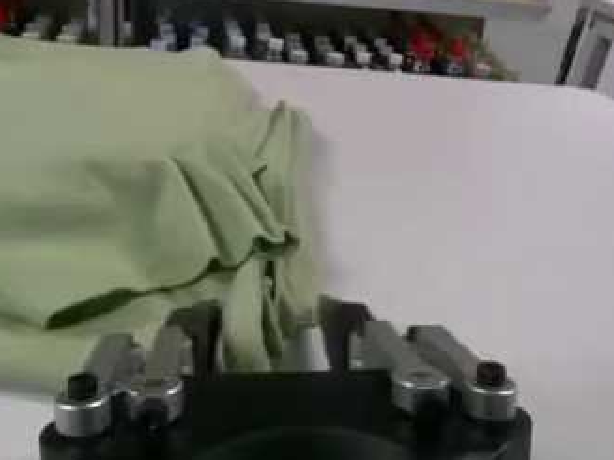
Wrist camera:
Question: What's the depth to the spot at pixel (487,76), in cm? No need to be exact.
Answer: 140 centimeters

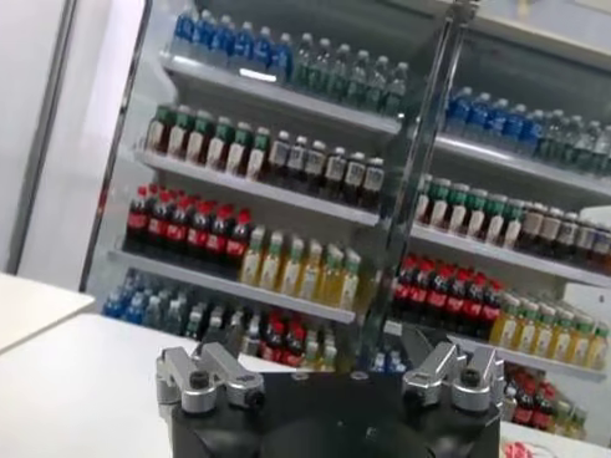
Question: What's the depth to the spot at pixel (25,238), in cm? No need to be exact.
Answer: 204 centimeters

